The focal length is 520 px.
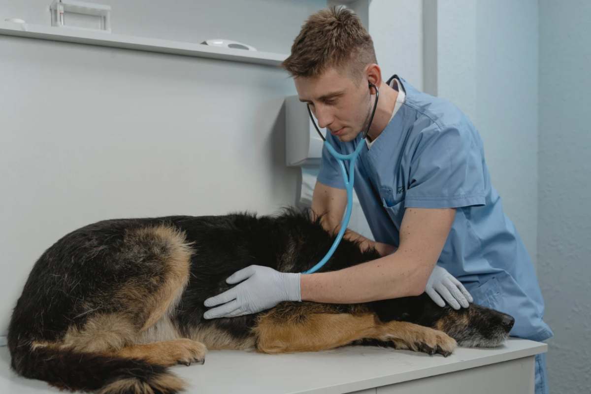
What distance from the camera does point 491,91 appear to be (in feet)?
8.08

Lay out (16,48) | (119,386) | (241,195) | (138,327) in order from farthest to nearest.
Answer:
(241,195)
(16,48)
(138,327)
(119,386)

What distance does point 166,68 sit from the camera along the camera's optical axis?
6.01 ft

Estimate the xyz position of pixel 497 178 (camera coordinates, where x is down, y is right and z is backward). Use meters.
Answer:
(-0.09, 0.97, -2.48)

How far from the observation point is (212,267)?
4.58 ft

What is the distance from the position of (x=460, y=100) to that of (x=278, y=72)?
833 mm

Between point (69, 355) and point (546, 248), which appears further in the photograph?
point (546, 248)

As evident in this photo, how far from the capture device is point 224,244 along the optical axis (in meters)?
1.43

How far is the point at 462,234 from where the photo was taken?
149cm

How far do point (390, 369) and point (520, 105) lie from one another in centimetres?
184

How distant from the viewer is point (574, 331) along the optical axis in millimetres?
2385

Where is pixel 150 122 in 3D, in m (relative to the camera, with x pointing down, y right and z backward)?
(-0.26, -0.51, -1.82)

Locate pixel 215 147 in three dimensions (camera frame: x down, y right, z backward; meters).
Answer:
(-0.18, -0.30, -1.95)

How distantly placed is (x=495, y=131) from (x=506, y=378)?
1.45 meters

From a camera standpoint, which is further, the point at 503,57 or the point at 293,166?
the point at 503,57

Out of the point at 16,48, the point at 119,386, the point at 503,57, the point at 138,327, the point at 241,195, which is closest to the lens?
the point at 119,386

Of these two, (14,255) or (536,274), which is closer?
(14,255)

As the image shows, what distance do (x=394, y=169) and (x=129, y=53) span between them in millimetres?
976

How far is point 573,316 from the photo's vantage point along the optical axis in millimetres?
2395

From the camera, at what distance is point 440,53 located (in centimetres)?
223

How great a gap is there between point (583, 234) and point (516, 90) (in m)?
0.75

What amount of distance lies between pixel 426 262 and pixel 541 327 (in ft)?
1.61

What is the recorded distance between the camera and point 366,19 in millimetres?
2119
